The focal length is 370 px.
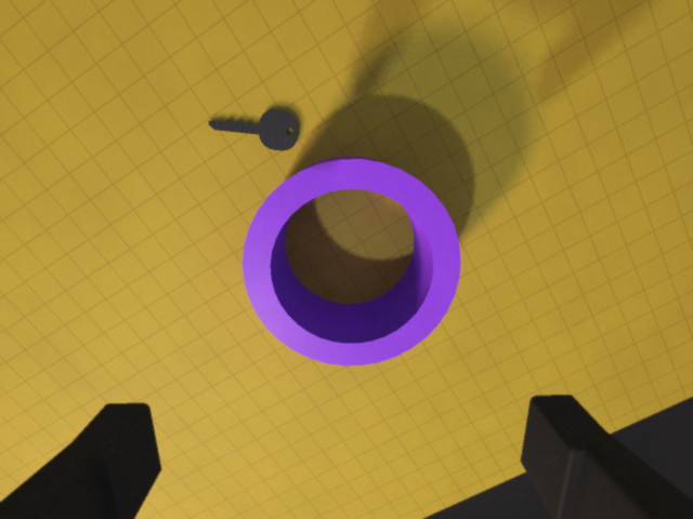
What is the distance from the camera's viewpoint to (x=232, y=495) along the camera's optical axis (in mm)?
274

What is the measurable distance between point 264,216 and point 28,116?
0.15 meters

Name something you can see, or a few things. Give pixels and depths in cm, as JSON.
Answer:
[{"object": "key", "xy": [265, 129], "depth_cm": 19.7}]

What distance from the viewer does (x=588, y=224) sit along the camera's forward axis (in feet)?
0.71

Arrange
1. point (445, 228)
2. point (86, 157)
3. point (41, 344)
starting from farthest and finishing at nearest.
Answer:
1. point (41, 344)
2. point (86, 157)
3. point (445, 228)

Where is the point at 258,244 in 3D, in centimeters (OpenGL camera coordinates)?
(-4.0, 0.7, -16.9)

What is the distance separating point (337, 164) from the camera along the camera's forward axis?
15.9 centimetres

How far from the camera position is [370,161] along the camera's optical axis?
0.521ft

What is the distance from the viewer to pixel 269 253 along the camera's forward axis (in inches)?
6.70

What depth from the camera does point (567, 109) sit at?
199mm

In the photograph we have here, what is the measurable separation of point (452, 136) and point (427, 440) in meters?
0.20

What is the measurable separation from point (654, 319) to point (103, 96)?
1.143 ft

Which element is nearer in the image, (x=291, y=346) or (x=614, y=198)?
(x=291, y=346)

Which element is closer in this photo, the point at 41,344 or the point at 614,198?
the point at 614,198

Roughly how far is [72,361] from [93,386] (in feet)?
0.07

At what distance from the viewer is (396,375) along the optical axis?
24.6 centimetres

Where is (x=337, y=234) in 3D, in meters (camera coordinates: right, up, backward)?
(-0.005, 0.015, -0.217)

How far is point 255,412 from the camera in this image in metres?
0.25
